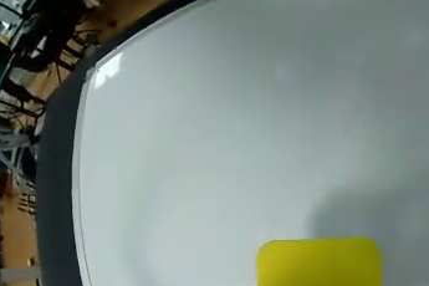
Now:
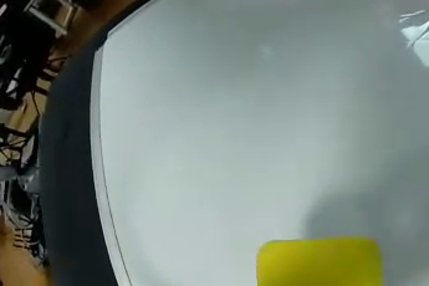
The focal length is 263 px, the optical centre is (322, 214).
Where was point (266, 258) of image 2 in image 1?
moved
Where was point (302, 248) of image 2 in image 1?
moved
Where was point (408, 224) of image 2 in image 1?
out of view
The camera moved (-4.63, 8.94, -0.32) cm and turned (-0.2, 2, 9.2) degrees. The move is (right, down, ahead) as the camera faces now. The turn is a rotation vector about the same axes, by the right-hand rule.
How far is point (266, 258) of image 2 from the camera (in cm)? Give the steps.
In image 1: it moved, so can't triangulate
Depth by eye ≈ 9.4 cm
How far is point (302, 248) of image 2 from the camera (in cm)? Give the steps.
In image 1: it moved, so can't triangulate
Depth by eye ≈ 9.4 cm
